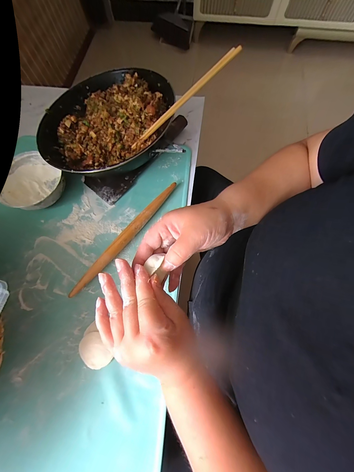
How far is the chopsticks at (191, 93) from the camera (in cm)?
36.2
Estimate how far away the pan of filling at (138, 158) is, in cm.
45.2
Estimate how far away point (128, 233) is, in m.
0.401
